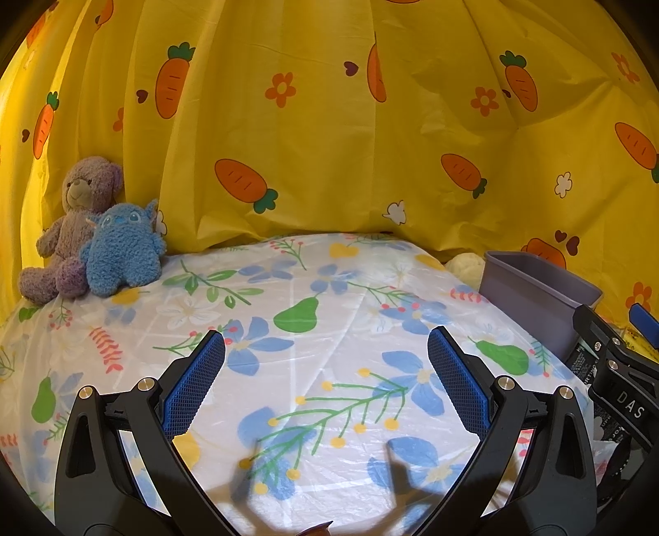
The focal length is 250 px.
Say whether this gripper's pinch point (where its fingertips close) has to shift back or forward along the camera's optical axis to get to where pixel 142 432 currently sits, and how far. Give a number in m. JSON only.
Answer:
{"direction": "back", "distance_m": 0.087}

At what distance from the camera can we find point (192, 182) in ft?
1.330

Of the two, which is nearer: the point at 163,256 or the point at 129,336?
the point at 129,336

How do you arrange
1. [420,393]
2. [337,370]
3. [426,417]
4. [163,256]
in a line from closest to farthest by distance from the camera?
[426,417]
[420,393]
[337,370]
[163,256]

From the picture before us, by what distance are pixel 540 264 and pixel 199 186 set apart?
0.757m

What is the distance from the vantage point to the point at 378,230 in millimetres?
585

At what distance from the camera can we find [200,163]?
0.418 m

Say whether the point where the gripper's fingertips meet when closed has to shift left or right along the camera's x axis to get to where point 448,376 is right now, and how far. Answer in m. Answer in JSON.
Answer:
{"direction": "right", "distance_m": 0.050}

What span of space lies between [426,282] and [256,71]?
0.559 metres

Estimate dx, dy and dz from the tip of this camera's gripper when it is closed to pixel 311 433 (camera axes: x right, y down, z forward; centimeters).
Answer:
(-1.3, 11.3, 5.1)

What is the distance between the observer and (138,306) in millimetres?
326

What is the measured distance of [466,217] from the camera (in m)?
0.627

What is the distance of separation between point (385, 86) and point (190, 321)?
595 millimetres

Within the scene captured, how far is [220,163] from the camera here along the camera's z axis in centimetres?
48.2

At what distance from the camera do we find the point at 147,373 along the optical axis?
0.708 ft

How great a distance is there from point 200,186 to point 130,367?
362mm

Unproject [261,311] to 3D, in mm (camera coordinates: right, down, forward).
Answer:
(-93, 71, 349)

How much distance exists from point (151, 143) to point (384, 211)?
53.9 centimetres

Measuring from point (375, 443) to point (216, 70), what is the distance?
644 mm

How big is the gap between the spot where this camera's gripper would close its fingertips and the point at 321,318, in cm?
21.3

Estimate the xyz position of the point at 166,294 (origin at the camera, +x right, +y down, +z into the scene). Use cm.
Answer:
(-27.4, 5.4, 36.7)

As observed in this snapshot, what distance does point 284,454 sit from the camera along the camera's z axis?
159mm

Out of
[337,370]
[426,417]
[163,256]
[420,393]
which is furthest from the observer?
[163,256]

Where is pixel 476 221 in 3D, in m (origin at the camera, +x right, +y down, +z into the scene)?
(0.439, -0.121, 0.632)

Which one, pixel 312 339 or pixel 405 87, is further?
pixel 405 87

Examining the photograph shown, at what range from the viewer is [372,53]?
0.346 metres

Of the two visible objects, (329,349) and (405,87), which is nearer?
(329,349)
